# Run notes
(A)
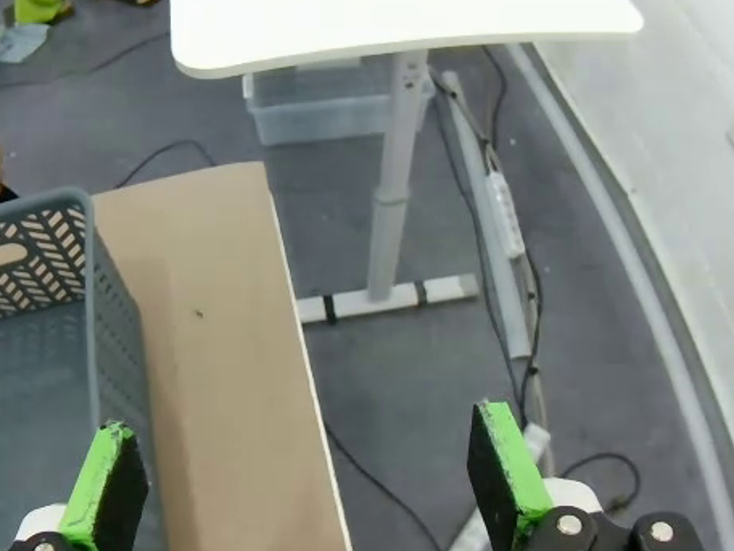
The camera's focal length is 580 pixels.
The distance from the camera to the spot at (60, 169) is 1.59 m.
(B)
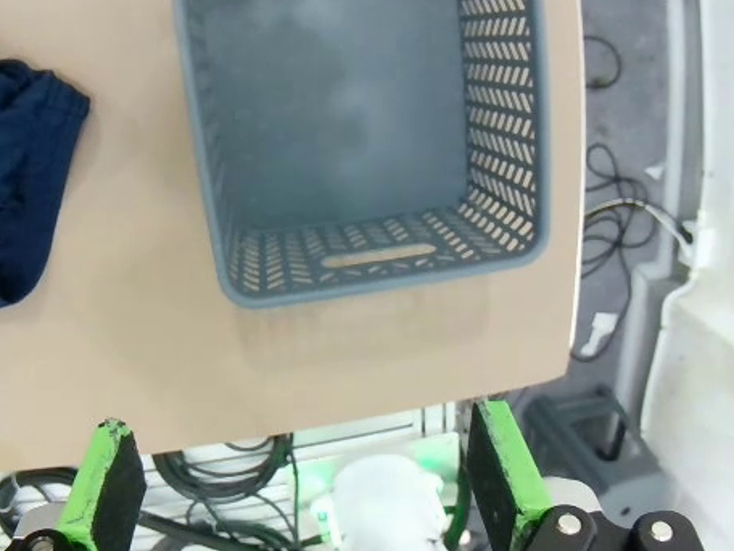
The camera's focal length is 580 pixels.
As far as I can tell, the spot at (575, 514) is 0.09 m from the camera.
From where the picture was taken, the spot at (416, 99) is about 0.46 m away.
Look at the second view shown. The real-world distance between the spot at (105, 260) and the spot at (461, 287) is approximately 0.31 m.
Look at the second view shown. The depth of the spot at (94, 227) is 0.44 m.
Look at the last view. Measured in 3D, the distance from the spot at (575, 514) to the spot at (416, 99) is 0.41 m.
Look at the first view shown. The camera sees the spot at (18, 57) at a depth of 1.84 m.
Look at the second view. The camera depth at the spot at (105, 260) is 0.45 m.
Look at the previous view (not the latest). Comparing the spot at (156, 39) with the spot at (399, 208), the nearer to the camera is the spot at (399, 208).
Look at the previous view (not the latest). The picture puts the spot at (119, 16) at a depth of 1.96 m.
